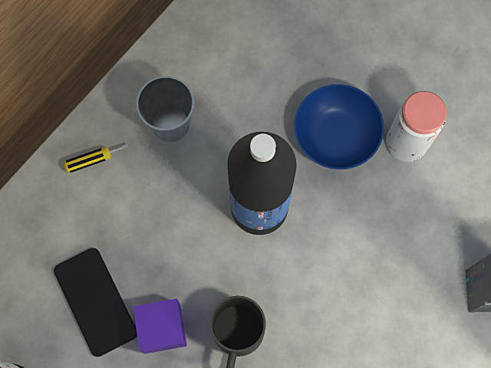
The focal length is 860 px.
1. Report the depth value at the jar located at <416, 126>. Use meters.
1.20 meters
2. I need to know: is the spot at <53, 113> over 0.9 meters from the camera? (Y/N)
Y
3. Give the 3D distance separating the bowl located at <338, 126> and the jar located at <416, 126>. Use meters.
0.18 meters
